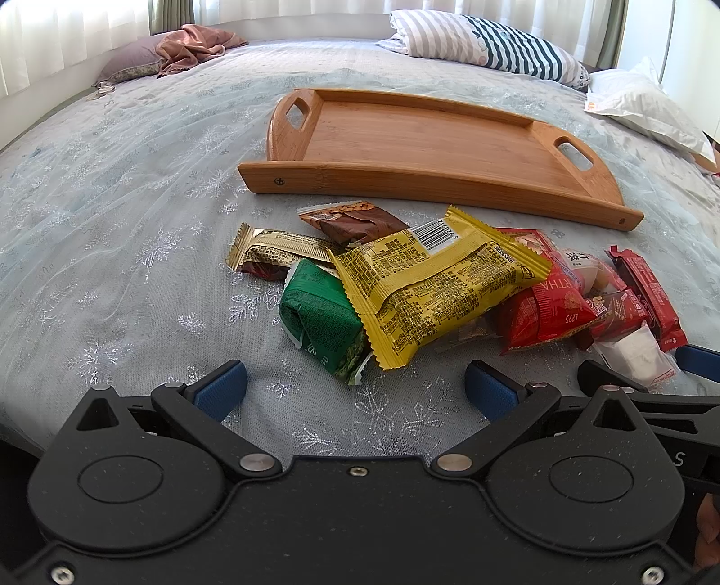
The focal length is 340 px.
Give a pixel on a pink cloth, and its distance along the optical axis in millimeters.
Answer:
(193, 47), 819 millimeters

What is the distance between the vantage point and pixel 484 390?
118 millimetres

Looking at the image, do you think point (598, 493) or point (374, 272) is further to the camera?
point (374, 272)

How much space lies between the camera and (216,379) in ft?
0.361

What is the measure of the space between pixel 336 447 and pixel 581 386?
0.406ft

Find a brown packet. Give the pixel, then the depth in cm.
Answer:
(356, 221), 20.2 cm

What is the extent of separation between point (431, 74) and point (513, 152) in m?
0.559

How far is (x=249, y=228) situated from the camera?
0.205 meters

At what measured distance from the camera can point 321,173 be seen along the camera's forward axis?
9.39 inches

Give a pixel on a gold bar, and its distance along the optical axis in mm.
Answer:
(279,248), 189 mm

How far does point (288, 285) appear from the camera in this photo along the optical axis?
160mm

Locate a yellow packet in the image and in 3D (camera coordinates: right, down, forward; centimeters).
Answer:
[432, 280], at (3.2, -0.1, 14.7)

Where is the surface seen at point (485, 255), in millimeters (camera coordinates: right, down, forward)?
(58, -13, 148)

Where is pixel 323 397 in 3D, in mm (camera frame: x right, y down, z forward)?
(-15, 49, 138)

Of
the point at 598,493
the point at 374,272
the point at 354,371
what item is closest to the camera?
the point at 598,493

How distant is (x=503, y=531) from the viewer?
39 millimetres

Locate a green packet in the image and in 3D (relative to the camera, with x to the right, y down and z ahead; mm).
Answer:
[321, 322], at (-16, 16, 142)

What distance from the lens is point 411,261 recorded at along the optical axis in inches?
6.20

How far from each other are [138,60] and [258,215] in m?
1.195

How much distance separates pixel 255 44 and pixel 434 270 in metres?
1.626

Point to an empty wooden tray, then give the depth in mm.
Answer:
(432, 183), 242 mm

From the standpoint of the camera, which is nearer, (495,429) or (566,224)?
(495,429)

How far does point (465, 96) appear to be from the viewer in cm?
52.2
